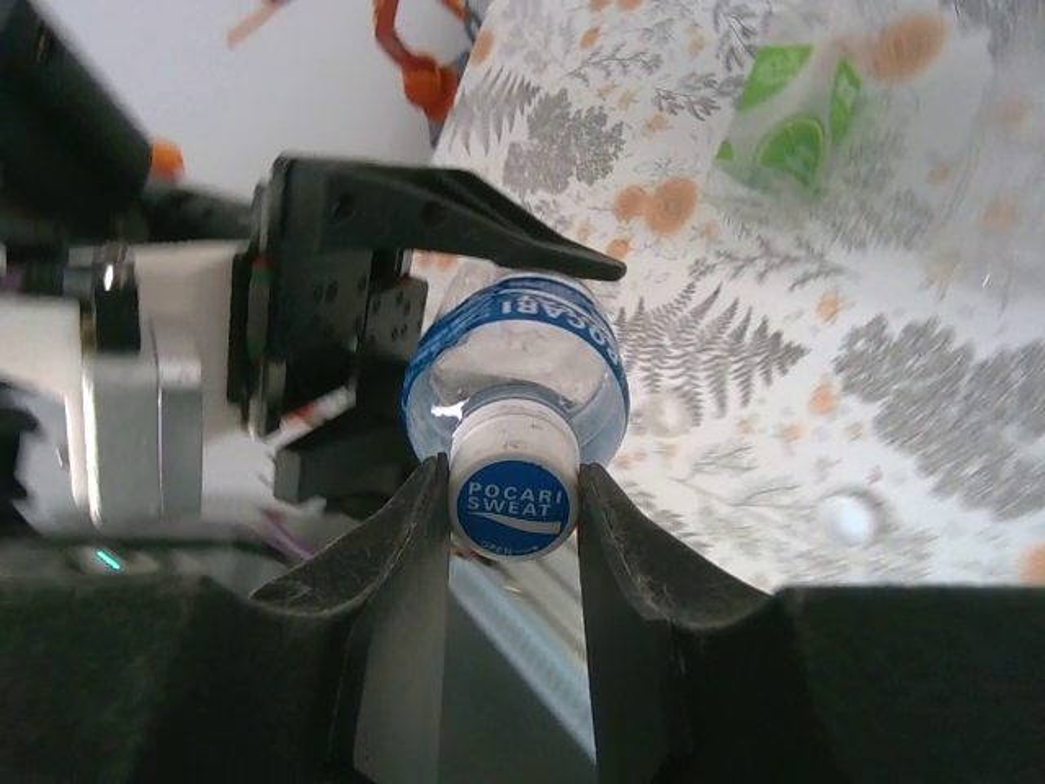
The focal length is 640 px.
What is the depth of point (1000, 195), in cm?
33.9
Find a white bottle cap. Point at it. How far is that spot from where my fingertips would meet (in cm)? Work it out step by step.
Where the fingertips would meet: pixel (518, 472), depth ≈ 14.9 cm
White bottle cap: pixel (513, 453), depth ≈ 13.3 cm
Ahead = object depth - fingertip depth = 13.3 - 14.9 = -1.6 cm
Right of the fingertips ≈ -0.1 cm
Down from the fingertips ≈ -0.6 cm
Total distance = sqrt(ahead^2 + right^2 + down^2) = sqrt((-1.6)^2 + (-0.1)^2 + (-0.6)^2) = 1.7 cm
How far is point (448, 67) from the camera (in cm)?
79.5
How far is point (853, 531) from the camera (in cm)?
36.4
